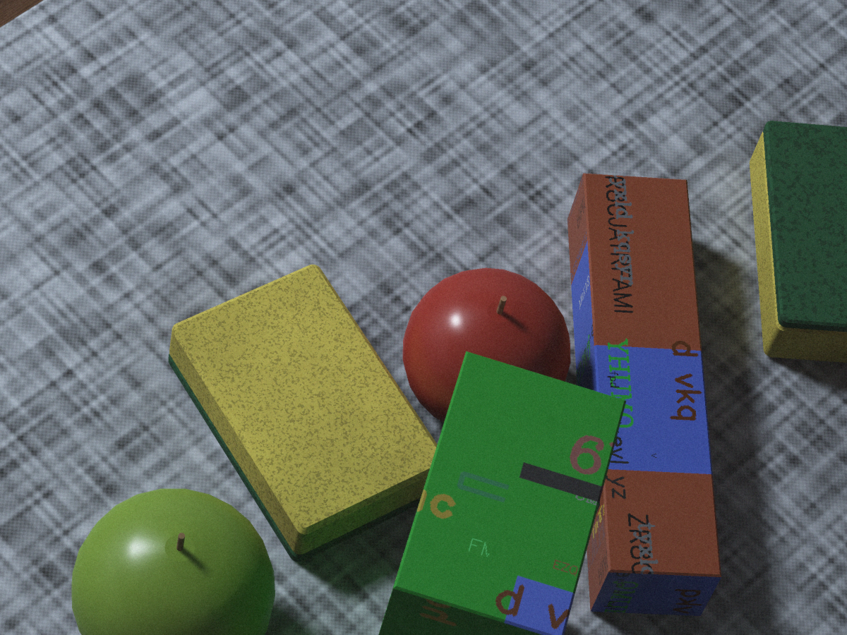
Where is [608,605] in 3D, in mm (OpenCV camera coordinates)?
(75, 116, 1107)

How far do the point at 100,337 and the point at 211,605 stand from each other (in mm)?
170

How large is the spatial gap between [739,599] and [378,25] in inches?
12.44

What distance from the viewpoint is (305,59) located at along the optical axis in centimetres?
123.5

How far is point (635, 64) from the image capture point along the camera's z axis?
126.0cm

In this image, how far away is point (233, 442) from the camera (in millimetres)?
1108

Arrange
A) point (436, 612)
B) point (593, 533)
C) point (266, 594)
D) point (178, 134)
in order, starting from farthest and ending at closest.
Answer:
point (178, 134) → point (593, 533) → point (266, 594) → point (436, 612)

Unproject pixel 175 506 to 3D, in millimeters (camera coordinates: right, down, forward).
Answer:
(-93, 71, 1034)

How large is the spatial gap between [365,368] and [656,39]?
24.7cm

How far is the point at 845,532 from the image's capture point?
1.148m

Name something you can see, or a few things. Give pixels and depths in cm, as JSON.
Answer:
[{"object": "box", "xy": [660, 386], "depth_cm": 112.7}]

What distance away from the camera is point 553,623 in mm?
919

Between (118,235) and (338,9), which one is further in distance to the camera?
(338,9)

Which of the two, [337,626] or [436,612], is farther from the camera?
[337,626]

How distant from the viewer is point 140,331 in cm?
114.9

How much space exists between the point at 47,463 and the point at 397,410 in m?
0.143

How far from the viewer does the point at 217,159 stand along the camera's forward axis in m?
1.200

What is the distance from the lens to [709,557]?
3.575 ft
